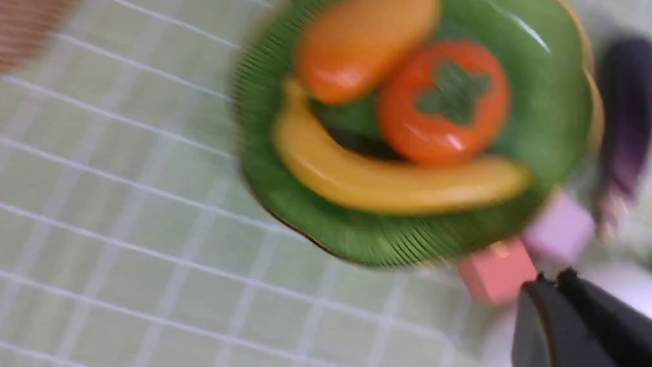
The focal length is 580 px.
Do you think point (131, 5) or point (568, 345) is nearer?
point (568, 345)

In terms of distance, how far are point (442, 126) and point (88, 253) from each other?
0.772 ft

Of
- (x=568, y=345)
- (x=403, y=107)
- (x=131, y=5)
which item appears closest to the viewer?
(x=568, y=345)

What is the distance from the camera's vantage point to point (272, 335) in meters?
0.377

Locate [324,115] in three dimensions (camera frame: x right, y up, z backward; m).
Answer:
(-0.001, 0.042, -0.356)

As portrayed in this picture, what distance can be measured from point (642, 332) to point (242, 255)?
12.26 inches

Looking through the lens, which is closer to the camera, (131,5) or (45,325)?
(45,325)

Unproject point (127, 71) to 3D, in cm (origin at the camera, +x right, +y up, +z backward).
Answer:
(-13.5, 7.6, -39.7)

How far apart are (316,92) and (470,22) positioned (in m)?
0.112

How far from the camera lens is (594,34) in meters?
0.438

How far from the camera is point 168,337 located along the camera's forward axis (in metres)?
0.370

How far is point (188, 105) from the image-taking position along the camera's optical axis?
396 mm

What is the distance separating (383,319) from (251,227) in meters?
0.106

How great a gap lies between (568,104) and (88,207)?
0.306 m

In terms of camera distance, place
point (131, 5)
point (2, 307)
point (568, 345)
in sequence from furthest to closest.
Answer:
point (131, 5) → point (2, 307) → point (568, 345)

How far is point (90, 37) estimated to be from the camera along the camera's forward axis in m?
0.399

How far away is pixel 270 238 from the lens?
0.387 meters

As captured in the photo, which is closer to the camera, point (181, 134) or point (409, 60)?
point (409, 60)

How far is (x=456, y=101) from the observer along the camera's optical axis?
319 mm

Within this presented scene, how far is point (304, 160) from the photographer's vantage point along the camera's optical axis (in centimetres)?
33.4

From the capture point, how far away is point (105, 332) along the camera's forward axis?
1.203 ft

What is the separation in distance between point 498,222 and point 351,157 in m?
0.093

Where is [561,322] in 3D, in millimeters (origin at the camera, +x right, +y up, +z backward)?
(37, -22, -93)
